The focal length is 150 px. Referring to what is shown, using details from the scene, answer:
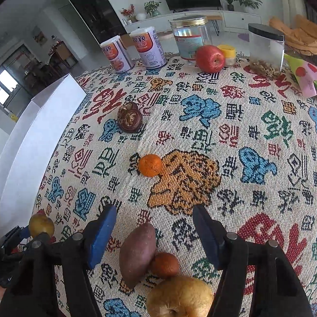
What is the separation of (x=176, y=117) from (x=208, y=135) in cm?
6.8

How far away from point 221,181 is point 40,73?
192.49 inches

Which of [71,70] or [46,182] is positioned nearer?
[46,182]

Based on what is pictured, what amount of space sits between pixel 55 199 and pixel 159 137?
0.244 meters

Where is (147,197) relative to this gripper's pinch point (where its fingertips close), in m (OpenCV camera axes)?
(-0.011, 0.007, 0.067)

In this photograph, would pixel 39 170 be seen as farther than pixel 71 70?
No

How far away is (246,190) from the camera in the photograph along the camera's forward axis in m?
0.157

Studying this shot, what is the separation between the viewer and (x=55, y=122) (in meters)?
0.321

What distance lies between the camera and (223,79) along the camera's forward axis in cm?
26.1

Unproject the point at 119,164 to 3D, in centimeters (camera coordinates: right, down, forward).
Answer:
(-6.1, 0.8, 23.5)

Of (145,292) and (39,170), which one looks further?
(39,170)

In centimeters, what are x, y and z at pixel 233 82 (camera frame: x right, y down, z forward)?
(15.4, -15.8, 25.1)

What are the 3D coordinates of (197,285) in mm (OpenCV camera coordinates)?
(37, 115, 97)

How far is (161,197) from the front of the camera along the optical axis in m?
0.189

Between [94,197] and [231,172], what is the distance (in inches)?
8.16

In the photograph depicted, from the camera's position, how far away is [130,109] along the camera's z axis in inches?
9.74

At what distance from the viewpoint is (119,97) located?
0.335m

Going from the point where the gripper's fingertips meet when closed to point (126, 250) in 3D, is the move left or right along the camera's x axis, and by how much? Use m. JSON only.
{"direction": "left", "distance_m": 0.030}

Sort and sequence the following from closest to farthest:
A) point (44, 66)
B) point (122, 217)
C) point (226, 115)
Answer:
point (122, 217), point (226, 115), point (44, 66)

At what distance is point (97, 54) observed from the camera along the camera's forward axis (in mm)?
2638

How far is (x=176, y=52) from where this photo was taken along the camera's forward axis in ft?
1.247

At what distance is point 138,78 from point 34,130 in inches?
11.69

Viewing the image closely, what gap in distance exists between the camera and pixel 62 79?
33.1 centimetres

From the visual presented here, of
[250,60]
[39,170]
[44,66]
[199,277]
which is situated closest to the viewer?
[199,277]

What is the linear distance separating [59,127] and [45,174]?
5.12 inches

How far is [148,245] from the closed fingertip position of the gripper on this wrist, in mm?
47

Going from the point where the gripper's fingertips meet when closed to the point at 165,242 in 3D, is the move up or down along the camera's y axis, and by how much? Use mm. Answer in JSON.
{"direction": "down", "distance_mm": 55}
